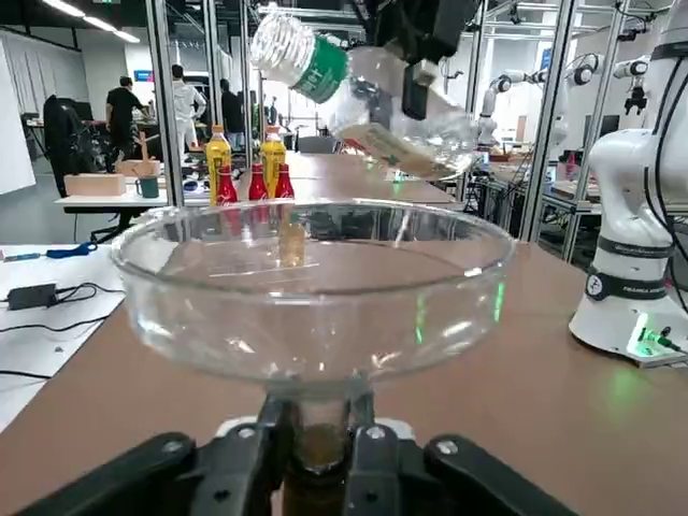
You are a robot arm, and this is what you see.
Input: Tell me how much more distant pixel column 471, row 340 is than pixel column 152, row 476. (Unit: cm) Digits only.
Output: 2.4
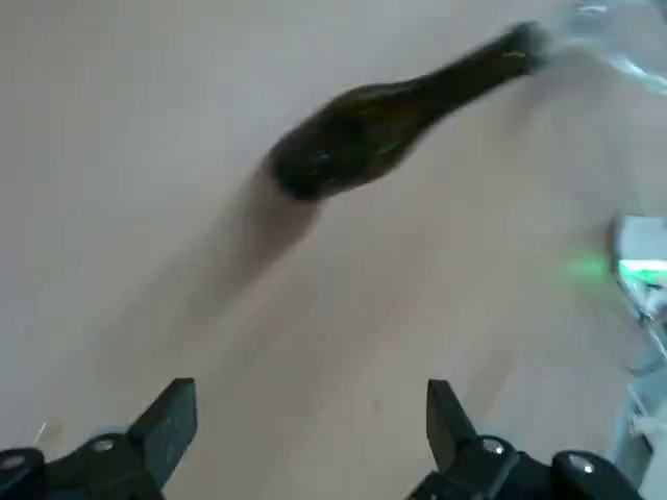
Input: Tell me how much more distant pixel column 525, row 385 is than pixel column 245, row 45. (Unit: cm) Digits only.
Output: 22.1
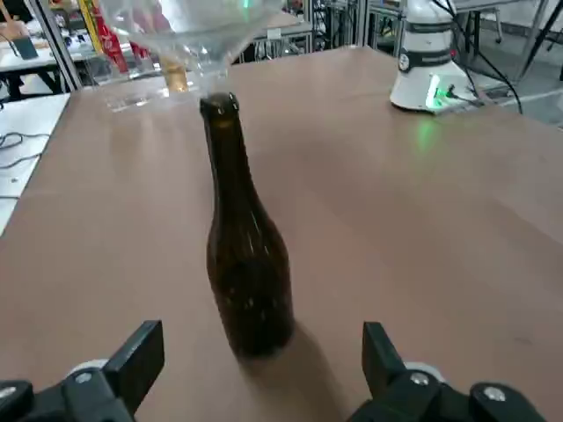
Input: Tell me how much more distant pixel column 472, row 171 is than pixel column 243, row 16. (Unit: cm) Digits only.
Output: 47.0
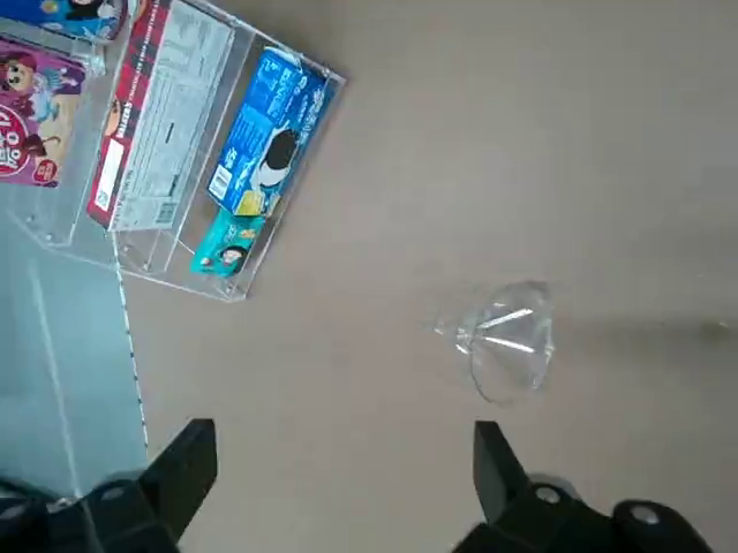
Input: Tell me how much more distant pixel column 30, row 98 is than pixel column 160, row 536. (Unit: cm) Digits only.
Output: 35.3
